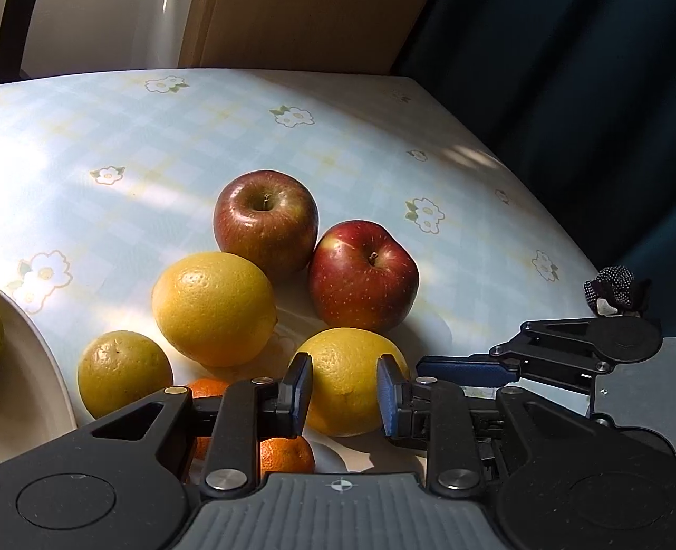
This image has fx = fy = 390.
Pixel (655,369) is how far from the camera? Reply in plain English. I'd say 145 millimeters.
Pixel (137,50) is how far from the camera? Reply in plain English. I'd say 742 millimeters.
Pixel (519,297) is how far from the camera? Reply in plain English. I'd say 327 millimeters.
